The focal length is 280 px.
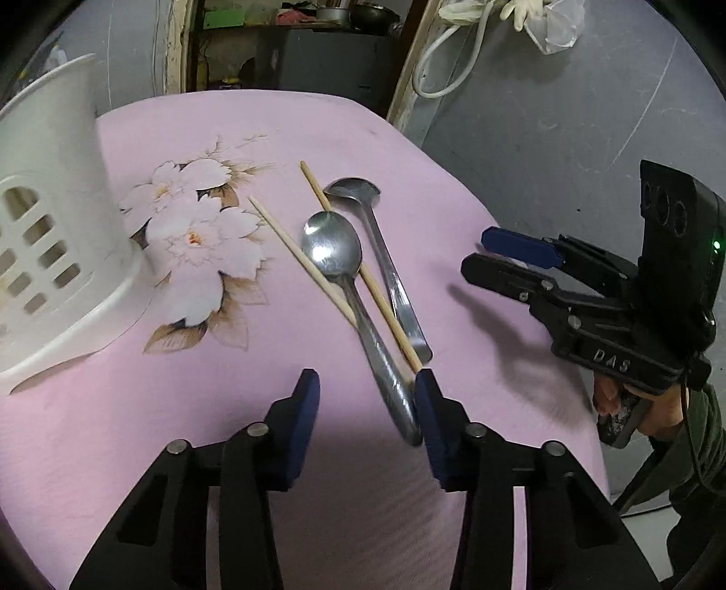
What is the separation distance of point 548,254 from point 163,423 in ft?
0.787

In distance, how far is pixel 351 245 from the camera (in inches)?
6.39

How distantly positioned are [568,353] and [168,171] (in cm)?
30.4

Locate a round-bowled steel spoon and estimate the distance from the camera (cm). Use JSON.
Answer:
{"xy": [333, 252], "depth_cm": 15.7}

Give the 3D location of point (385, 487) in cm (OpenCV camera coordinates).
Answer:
(0.9, 7.8, 10.1)

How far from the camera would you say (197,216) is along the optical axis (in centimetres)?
15.6

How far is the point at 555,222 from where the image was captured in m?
0.561

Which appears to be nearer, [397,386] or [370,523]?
[370,523]

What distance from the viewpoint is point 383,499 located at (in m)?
0.098

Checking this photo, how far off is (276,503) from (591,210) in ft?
2.427

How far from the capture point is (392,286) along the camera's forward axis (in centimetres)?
16.4

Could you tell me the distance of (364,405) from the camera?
0.400ft

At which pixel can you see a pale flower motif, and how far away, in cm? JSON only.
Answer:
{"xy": [199, 245], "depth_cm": 14.4}

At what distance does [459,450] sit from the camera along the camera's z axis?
0.231 feet

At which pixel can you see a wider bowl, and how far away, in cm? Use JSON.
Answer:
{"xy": [351, 191], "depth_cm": 19.3}

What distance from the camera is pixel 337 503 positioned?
9.3 cm

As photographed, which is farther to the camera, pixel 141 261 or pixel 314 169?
pixel 314 169

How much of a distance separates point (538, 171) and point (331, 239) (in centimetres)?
68.7

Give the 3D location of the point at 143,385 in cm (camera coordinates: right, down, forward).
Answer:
(-10.2, 3.6, 9.5)

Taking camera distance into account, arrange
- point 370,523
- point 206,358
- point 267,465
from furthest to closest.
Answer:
point 206,358 → point 370,523 → point 267,465
